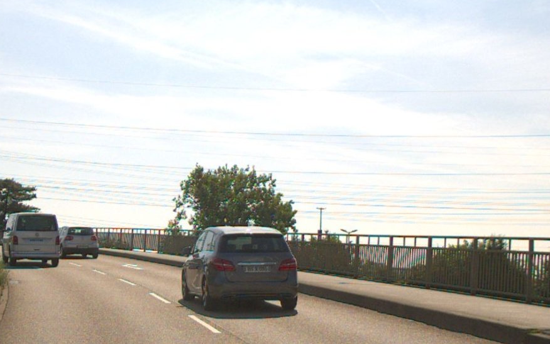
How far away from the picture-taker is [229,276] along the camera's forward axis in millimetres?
18057

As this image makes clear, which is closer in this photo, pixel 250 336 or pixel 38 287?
pixel 250 336

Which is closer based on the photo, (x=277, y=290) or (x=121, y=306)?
(x=277, y=290)

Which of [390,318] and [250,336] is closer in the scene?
[250,336]

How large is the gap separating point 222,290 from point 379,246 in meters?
10.7

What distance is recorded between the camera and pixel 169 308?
782 inches

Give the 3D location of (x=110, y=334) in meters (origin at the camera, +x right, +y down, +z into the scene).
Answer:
(-2.43, 2.31, 14.88)

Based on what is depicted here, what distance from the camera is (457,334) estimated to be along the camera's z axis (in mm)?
15283

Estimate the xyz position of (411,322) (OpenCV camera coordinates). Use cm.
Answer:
(226, 240, 1716)

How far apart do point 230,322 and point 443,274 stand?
8794 mm

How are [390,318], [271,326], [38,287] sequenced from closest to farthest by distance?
[271,326], [390,318], [38,287]

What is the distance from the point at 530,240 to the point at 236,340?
25.9ft

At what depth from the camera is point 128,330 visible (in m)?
15.5

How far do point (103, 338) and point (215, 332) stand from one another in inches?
70.1

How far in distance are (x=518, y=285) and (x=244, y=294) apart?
19.5 feet

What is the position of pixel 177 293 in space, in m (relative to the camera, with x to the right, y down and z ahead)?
(-2.31, 2.75, 23.98)

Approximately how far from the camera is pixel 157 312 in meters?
18.7

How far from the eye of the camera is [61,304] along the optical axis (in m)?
20.5

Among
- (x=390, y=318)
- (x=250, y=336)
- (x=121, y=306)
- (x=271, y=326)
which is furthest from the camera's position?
(x=121, y=306)

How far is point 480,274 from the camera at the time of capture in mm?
22331

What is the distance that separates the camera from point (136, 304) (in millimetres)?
20711

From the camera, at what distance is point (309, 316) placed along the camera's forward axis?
18038 millimetres

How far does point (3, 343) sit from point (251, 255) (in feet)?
18.4
